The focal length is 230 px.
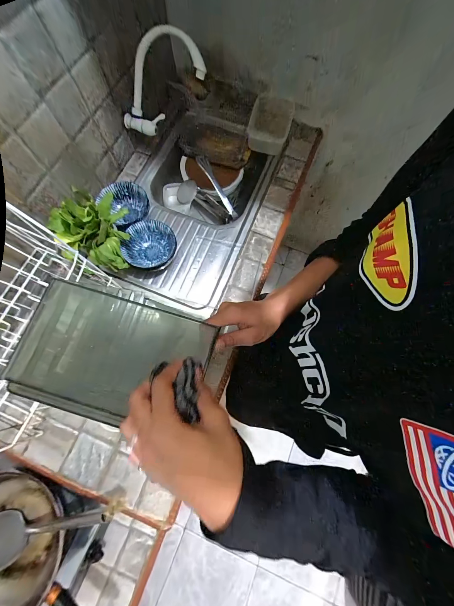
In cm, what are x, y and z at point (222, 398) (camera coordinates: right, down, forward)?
(-1.1, 24.9, 60.5)

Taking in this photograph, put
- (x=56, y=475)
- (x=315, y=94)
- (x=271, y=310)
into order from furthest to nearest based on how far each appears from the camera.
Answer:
(x=315, y=94)
(x=56, y=475)
(x=271, y=310)

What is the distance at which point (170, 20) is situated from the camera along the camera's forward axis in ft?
2.067

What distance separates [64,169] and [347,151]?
3.237 ft

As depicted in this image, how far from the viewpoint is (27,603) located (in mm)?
526

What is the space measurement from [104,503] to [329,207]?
1414mm

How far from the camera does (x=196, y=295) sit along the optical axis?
2.250 ft

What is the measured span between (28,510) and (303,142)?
1.377 m

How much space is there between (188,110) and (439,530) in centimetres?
119.0

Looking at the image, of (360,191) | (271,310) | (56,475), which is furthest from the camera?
(360,191)

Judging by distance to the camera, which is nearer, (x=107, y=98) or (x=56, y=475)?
(x=56, y=475)

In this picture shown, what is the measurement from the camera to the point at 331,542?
22.1 cm

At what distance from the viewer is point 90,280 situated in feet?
2.235

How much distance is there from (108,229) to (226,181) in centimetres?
55.2

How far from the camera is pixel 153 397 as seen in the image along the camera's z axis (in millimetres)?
230

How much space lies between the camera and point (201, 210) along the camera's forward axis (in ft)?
2.908

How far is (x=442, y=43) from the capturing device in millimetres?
584

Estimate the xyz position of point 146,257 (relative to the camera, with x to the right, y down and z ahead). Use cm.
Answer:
(-24.6, -14.0, 69.0)

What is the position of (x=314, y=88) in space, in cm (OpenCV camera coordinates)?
(29.7, -72.7, 75.1)

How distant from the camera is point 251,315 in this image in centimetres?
33.4

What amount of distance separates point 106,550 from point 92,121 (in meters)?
1.204

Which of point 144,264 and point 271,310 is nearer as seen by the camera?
point 271,310

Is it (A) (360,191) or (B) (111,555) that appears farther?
(A) (360,191)
